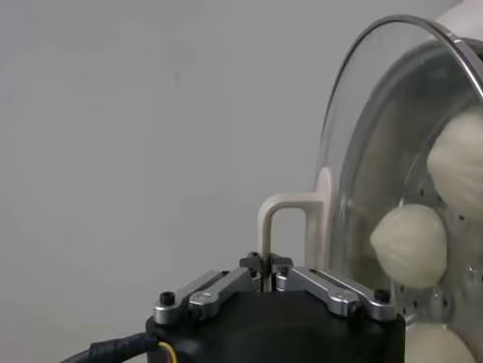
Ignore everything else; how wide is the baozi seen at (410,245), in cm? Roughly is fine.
Roughly 6 cm.
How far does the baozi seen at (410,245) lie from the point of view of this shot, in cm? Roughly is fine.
It's about 28 cm away.
